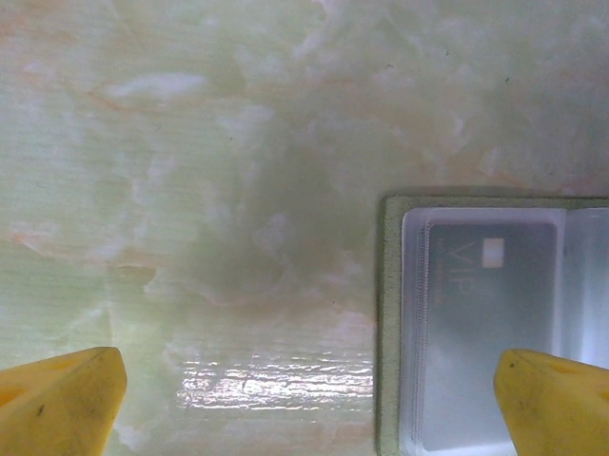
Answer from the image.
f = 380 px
Query: checking depth order, the spot at 324,64 or the spot at 529,180 nearer the camera?
A: the spot at 529,180
B: the spot at 324,64
Result: B
Query: Is the separation between the spot at 510,99 and the camera under 64 millimetres?
A: No
B: Yes
Result: A
Query: Tell me the distance from the camera to the spot at 186,208.
A: 77 millimetres
B: 127 millimetres
Result: B
Query: How far off is the spot at 11,319 from whoever took this picture?
A: 54 millimetres
B: 118 millimetres
C: 175 millimetres
D: 80 millimetres
Result: B
Query: What's the 3D distance the spot at 510,99 to the spot at 529,180?
A: 65 millimetres
B: 35 millimetres
Result: B
Query: From where this photo was taken, how far away is the spot at 275,90?
A: 130 millimetres
B: 64 millimetres
Result: A
